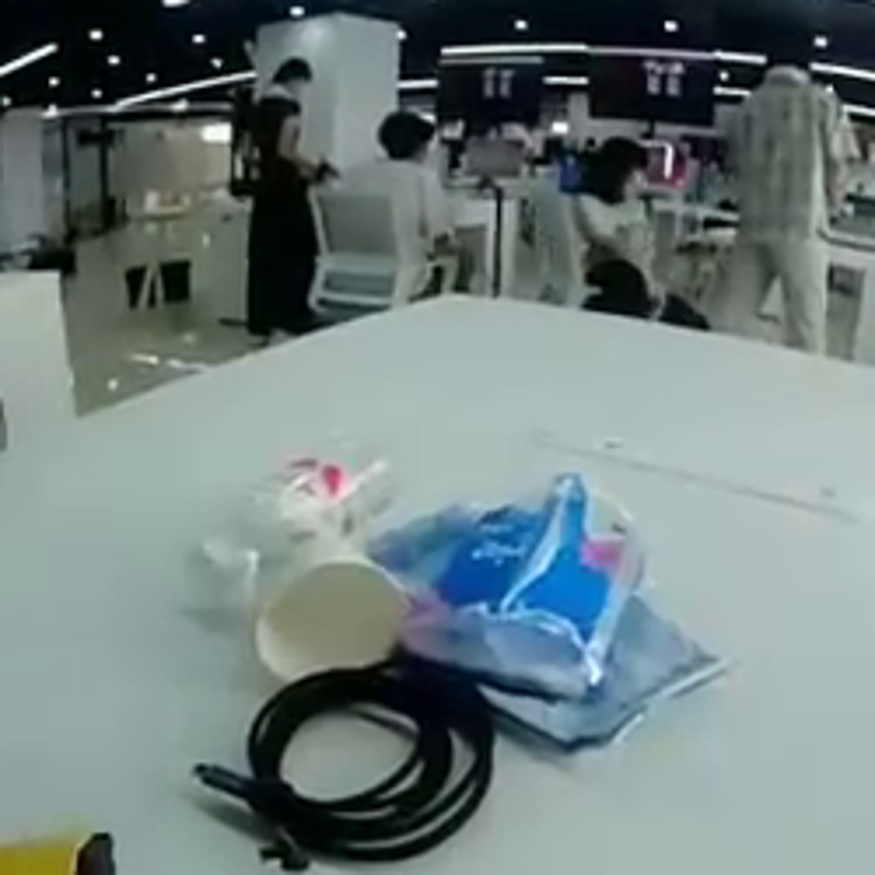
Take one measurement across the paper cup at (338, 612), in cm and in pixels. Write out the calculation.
Actual size: about 7.9 cm
Opposite edges: (254, 630), (409, 598)
Size in the image = sqrt((409 - 254)^2 + (630 - 598)^2) = 158 px
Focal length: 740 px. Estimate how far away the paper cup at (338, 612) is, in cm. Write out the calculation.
Distance = focal length * actual size / size in the image = 740 * 7.9 / 158 = 37.0 cm
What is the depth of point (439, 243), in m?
3.18
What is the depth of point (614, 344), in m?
1.03
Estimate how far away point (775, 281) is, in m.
2.66
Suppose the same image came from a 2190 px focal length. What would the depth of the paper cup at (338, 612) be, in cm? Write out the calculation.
Distance = focal length * actual size / size in the image = 2190 * 7.9 / 158 = 109.5 cm
